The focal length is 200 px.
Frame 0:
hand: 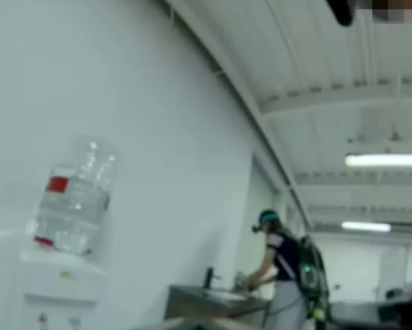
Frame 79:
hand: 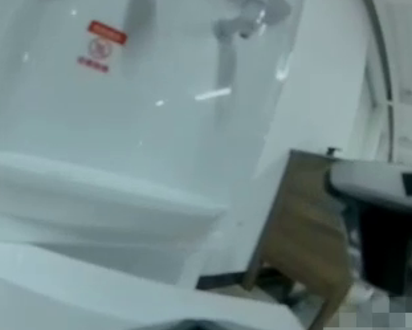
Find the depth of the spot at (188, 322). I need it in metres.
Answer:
0.08 m from the camera.
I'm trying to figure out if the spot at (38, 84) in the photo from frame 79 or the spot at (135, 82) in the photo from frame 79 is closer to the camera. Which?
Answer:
The spot at (38, 84) in the photo from frame 79 is closer to the camera.
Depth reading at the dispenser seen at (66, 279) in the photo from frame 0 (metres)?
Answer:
Approximately 0.46 m.
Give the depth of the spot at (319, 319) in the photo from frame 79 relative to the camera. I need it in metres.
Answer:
About 0.59 m.
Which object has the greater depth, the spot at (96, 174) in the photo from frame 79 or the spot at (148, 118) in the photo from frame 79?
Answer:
The spot at (148, 118) in the photo from frame 79, I'd say.
